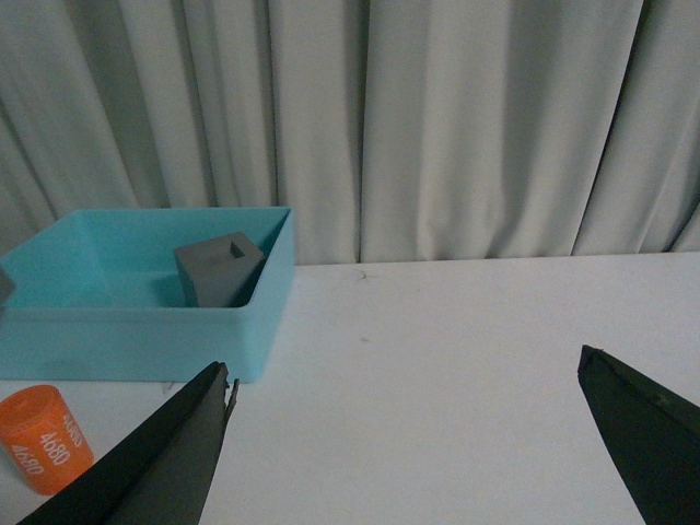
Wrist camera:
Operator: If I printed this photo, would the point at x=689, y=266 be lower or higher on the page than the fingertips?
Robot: higher
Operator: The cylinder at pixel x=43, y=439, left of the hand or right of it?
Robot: left
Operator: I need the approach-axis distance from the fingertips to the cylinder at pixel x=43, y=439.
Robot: approx. 142 mm
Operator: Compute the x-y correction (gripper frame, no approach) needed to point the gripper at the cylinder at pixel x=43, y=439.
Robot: left 242 mm; down 208 mm
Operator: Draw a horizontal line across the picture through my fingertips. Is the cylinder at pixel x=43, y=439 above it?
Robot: no
